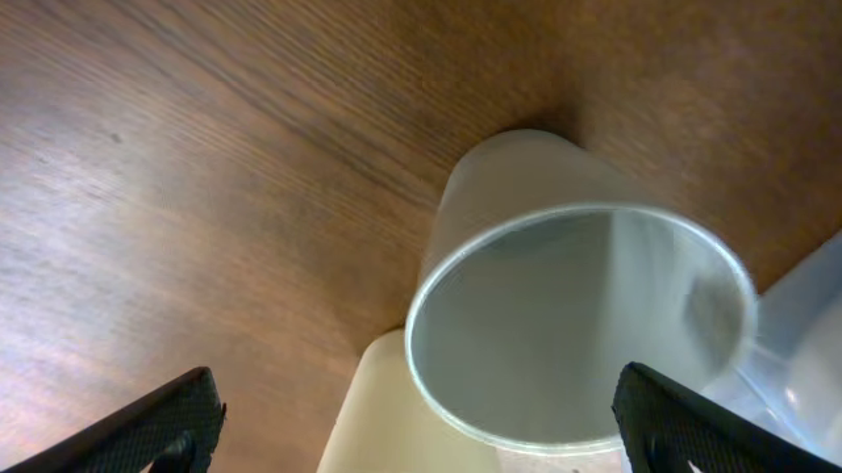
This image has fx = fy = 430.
The grey cup @ x=579, y=315 sits 2.9 inches from the gripper's fingertips.
